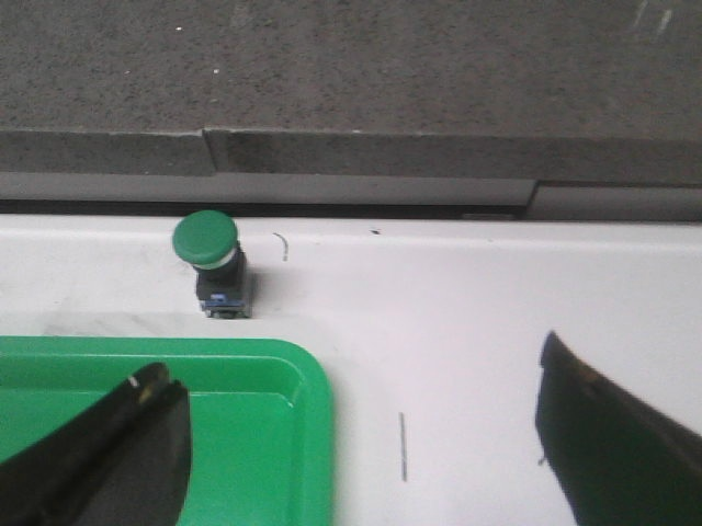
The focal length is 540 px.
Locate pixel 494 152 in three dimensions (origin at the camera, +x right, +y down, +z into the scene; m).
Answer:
(0.094, -0.062, 0.346)

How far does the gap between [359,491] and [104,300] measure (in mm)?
211

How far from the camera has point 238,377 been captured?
12.76 inches

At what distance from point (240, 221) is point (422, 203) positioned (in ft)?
0.463

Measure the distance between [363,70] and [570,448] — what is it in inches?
12.56

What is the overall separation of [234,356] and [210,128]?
14.2cm

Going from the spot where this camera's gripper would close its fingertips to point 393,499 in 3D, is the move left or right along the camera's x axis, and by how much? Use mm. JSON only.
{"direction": "right", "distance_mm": 22}

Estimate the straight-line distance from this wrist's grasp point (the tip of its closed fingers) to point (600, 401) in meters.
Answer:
0.048

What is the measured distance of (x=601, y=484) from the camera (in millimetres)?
89

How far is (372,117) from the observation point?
1.131 feet

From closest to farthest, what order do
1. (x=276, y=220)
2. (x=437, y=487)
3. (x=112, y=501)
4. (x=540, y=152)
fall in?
(x=112, y=501)
(x=437, y=487)
(x=540, y=152)
(x=276, y=220)

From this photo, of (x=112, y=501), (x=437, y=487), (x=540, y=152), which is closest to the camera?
(x=112, y=501)

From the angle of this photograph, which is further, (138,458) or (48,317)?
(48,317)

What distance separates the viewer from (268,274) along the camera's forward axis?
38.5cm

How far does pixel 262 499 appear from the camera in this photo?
0.299 meters

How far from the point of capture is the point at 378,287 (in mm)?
380

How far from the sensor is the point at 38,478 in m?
0.072

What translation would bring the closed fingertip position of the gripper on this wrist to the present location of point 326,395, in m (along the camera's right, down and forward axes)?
(-0.015, 0.050, 0.188)

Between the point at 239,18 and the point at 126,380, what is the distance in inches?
14.54

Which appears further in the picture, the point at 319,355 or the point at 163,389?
the point at 319,355

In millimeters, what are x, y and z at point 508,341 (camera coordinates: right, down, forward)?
(106, 60, 355)

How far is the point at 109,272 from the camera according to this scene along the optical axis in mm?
386

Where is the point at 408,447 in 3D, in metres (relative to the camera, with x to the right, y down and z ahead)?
(0.036, 0.115, 0.317)

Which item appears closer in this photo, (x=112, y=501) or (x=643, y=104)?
(x=112, y=501)

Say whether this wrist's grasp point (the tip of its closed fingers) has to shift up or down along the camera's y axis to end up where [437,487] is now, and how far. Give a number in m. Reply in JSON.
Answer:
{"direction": "down", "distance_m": 0.101}

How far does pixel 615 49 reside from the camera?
0.386 metres

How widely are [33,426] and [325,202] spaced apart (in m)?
0.240
